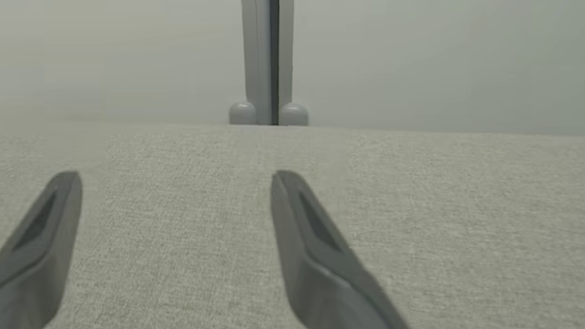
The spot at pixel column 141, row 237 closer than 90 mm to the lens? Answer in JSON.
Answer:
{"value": false}
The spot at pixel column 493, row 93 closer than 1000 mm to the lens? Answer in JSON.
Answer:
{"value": true}
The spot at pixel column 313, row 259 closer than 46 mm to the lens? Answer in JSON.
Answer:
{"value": false}
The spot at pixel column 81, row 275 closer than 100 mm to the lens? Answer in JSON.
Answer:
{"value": false}
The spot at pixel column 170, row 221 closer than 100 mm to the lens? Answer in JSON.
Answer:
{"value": false}
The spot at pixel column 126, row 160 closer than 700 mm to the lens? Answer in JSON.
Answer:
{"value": true}
